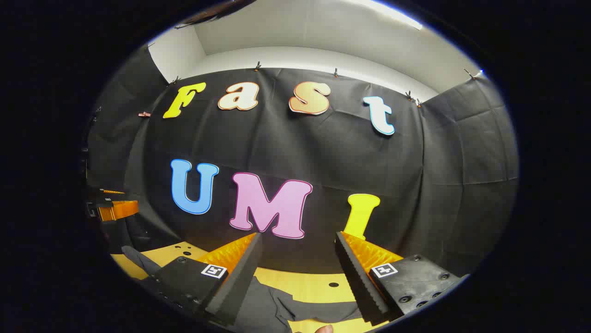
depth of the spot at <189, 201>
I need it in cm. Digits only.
57.1
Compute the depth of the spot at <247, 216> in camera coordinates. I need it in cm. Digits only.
55.3
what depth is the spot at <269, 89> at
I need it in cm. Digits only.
55.7
